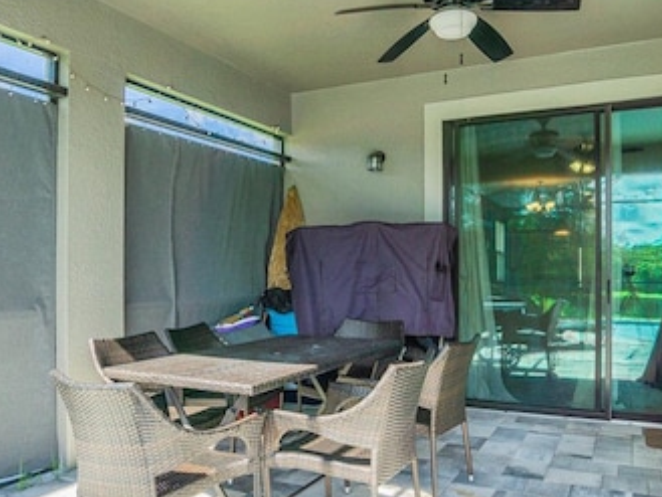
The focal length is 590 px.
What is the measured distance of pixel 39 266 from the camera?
3.56 meters

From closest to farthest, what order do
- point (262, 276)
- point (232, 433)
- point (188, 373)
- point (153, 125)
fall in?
point (232, 433) → point (188, 373) → point (153, 125) → point (262, 276)

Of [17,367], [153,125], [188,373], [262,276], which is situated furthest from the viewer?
[262,276]

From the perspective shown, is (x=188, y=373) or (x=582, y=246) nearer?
(x=188, y=373)

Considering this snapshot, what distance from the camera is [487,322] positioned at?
510cm

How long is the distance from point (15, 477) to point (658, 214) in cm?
477

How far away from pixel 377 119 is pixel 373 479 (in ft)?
12.9

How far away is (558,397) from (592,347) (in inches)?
20.3

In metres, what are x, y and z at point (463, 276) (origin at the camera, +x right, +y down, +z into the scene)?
(1.20, 0.26, 5.21)

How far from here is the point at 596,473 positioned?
134 inches

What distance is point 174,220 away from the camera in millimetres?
4542

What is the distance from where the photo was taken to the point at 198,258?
15.6 feet

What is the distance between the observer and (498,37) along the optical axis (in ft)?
11.6

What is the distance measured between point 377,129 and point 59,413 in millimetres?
3560

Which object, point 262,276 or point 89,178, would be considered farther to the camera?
point 262,276

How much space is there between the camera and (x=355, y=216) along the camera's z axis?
5686 millimetres

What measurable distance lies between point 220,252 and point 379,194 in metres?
1.60

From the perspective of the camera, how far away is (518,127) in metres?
5.03

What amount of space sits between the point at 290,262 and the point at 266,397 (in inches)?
66.9

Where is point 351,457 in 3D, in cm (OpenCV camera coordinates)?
(9, 91, 250)

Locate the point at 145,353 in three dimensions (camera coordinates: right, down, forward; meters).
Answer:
(-1.06, 0.61, 3.45)

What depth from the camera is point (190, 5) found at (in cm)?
402

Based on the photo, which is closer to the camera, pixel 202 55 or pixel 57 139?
pixel 57 139
